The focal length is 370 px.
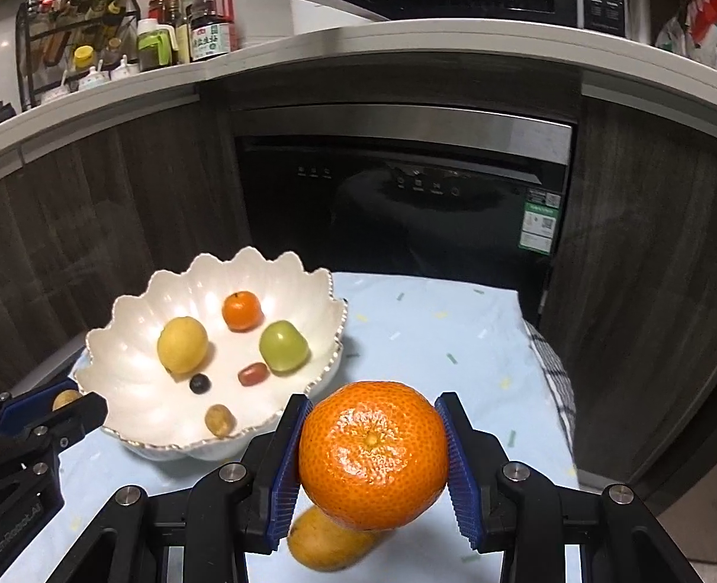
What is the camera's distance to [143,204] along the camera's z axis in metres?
0.564

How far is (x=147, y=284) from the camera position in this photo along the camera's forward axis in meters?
0.614

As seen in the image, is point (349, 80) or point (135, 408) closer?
point (135, 408)

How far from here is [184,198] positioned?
0.638 m

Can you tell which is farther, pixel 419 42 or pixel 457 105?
pixel 457 105

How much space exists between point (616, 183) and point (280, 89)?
51.3cm

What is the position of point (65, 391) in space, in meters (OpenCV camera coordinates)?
(-0.155, 0.050, 0.141)

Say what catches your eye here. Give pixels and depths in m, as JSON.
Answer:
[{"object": "big orange", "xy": [373, 454], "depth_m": 0.083}]

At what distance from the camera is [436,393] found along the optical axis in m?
0.322

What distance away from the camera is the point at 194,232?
2.239 ft

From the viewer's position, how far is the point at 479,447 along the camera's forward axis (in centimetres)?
8.2

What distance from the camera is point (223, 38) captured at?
59.6 centimetres

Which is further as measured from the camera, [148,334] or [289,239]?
[289,239]

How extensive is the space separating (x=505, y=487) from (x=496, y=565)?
190 millimetres

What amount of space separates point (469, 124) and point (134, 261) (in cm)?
59.4

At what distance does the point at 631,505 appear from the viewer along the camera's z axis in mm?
52

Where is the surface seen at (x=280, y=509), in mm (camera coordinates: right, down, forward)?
(-18, 48, 70)
